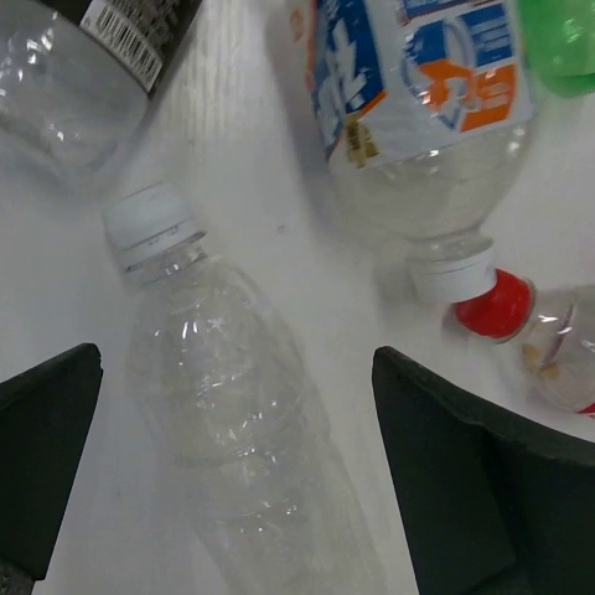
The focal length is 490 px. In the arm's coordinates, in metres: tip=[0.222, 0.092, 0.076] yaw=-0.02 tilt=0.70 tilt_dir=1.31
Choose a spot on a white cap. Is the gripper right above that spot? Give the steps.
White cap: pixel (149, 222)
Spot straight below the gripper: (210, 308)
Error right in the picture: about -0.024 m
Error up in the picture: about 0.040 m
Picture right, in the arm's axes = (cos(yaw), sin(yaw)) = (cos(-0.02), sin(-0.02)) = (1.000, -0.020)
Picture up, in the arm's axes = (-sin(yaw), cos(yaw)) = (0.020, 1.000)
Move = error right * picture right + error up * picture up = -0.024 * (1.000, -0.020) + 0.040 * (0.020, 1.000) = (-0.023, 0.040) m
Target = tip + move = (0.222, 0.092) + (-0.023, 0.040) = (0.199, 0.132) m
Length of the move = sqrt((-0.023)^2 + 0.040^2) = 0.046 m
Lined up (within 0.02 m)? 0.046 >= 0.02, so no
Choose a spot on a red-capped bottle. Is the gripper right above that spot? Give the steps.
Red-capped bottle: pixel (573, 337)
Spot straight below the gripper: (210, 308)
Error right in the picture: about 0.152 m
Error up in the picture: about -0.010 m
Picture right, in the arm's axes = (cos(yaw), sin(yaw)) = (cos(-0.02), sin(-0.02)) = (1.000, -0.020)
Picture up, in the arm's axes = (-sin(yaw), cos(yaw)) = (0.020, 1.000)
Move = error right * picture right + error up * picture up = 0.152 * (1.000, -0.020) + (-0.010) * (0.020, 1.000) = (0.152, -0.013) m
Target = tip + move = (0.222, 0.092) + (0.152, -0.013) = (0.374, 0.079) m
Length of the move = sqrt(0.152^2 + (-0.013)^2) = 0.153 m
Lined up (within 0.02 m)? 0.153 >= 0.02, so no
